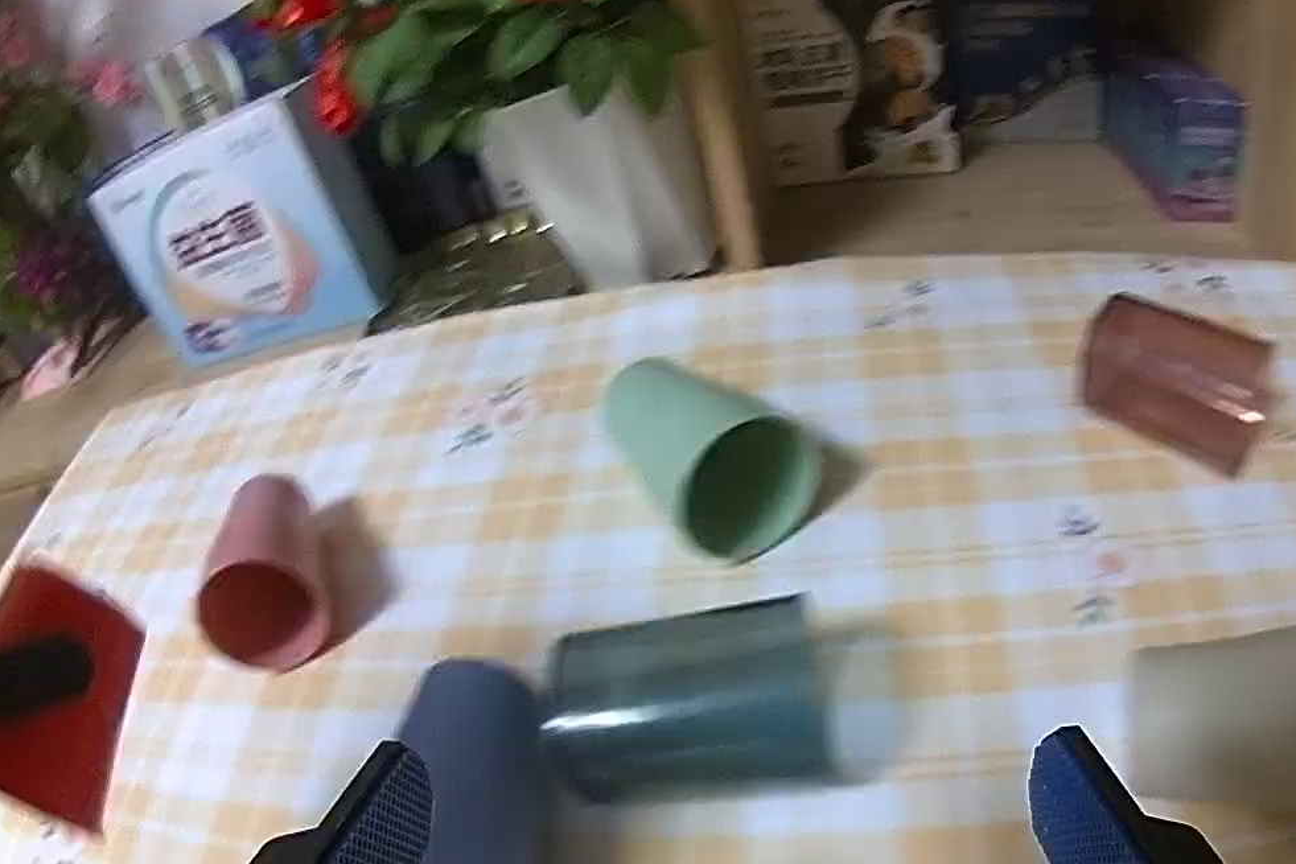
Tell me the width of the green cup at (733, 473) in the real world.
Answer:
Something like 6.1 cm.
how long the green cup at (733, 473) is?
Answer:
I'd say 11.6 cm.
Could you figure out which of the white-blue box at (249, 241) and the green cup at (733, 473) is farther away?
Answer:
The white-blue box is farther.
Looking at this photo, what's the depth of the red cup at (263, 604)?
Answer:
Maybe 39.6 cm.
